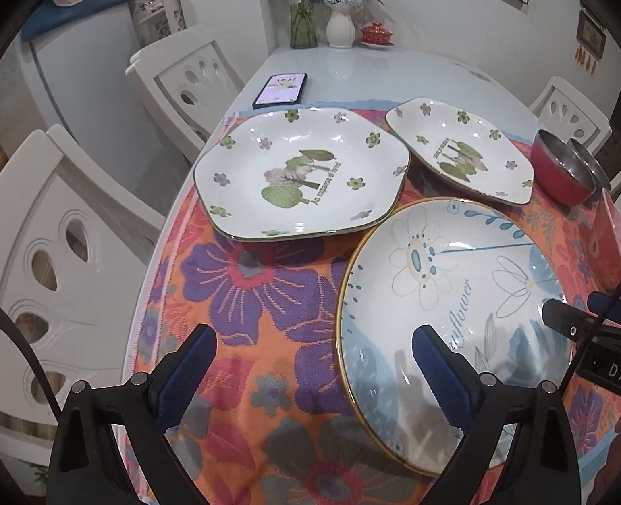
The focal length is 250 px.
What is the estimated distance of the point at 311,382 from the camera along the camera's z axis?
140 mm

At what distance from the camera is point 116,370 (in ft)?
0.661

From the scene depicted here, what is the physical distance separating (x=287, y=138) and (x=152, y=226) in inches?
8.94

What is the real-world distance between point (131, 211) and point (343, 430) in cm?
34.8

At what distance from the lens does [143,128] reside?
0.757 metres

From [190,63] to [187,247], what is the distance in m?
0.446

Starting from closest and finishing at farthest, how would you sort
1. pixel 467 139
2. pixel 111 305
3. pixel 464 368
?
pixel 464 368 < pixel 111 305 < pixel 467 139

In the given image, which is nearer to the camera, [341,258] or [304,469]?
[304,469]

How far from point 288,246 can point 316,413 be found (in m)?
0.123

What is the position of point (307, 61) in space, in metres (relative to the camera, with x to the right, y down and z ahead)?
(-0.008, -0.497, 0.503)

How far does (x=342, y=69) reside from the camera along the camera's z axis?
448 millimetres

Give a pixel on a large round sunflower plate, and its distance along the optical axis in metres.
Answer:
(455, 293), 0.159 metres

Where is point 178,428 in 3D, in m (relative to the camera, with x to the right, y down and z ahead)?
(-0.091, 0.120, 0.120)

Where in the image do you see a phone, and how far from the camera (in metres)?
(281, 90), 0.366 metres

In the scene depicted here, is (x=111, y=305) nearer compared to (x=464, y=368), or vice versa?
(x=464, y=368)

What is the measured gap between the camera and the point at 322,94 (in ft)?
1.181

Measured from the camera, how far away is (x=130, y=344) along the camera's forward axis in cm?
15.8

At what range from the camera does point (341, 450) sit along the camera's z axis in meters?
0.115

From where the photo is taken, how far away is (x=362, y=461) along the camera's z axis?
0.110 meters
